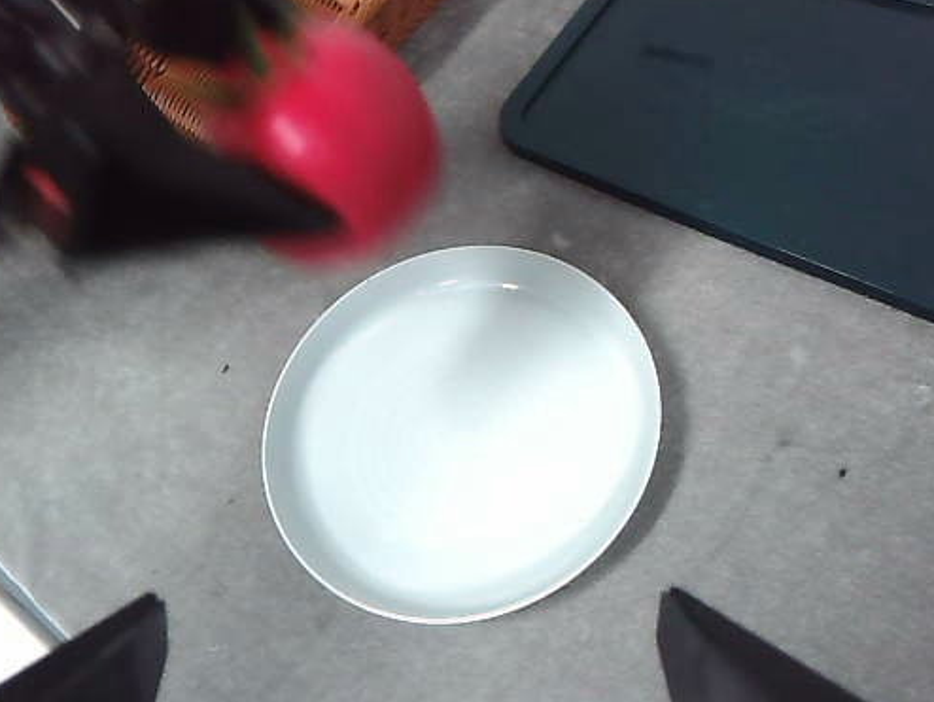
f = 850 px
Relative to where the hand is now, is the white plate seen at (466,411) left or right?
Right
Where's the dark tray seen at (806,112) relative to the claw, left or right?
Right
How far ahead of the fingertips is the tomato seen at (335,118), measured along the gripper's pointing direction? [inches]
About 5.6 in
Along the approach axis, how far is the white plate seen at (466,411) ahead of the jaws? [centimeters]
About 27.2 cm
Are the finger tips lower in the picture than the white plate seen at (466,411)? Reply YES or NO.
YES
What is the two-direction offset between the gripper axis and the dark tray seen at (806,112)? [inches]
Right by 7.5 in; up by 2.3 in
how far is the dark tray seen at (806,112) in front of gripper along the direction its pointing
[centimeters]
About 33.2 cm
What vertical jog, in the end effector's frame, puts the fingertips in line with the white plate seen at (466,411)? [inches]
Down by 2.9 in
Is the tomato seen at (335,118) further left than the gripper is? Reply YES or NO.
YES
